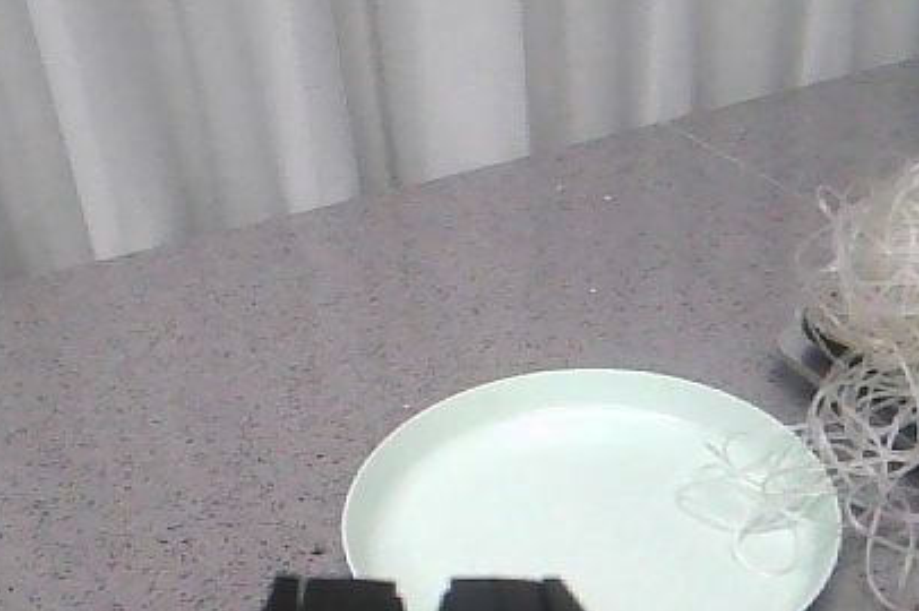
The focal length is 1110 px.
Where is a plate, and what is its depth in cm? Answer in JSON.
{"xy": [535, 476], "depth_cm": 46.6}
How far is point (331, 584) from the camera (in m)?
0.112
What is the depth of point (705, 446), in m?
0.462
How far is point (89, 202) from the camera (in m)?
0.692
